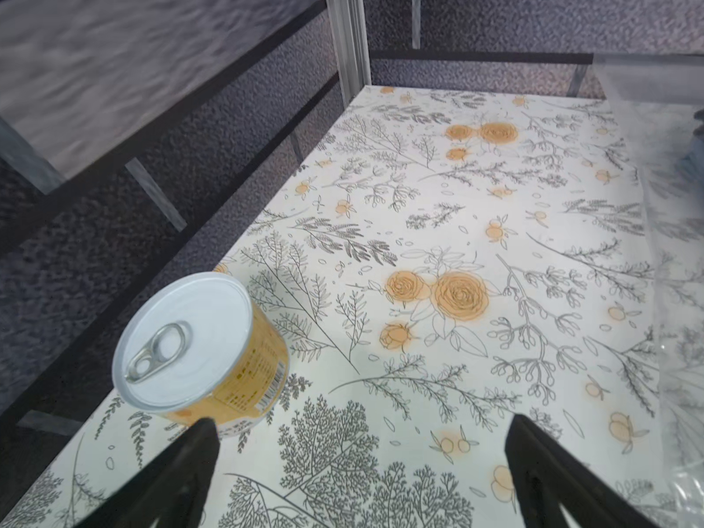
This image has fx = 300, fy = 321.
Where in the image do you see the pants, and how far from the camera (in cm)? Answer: I can't tell, because I don't see any pants.
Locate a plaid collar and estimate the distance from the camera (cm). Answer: I can't spot any plaid collar.
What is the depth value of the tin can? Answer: 15.6 cm
